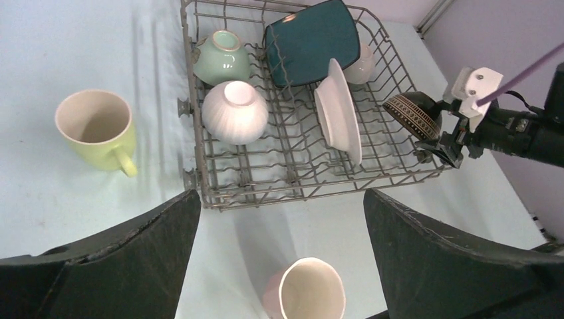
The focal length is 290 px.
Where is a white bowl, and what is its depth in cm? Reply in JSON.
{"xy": [233, 106], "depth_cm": 45.3}
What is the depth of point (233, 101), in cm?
45.3
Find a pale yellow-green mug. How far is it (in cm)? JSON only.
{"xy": [92, 113], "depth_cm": 38.1}
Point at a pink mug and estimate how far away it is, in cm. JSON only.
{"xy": [304, 295], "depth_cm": 39.5}
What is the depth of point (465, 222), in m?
0.60
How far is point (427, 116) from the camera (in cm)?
46.2
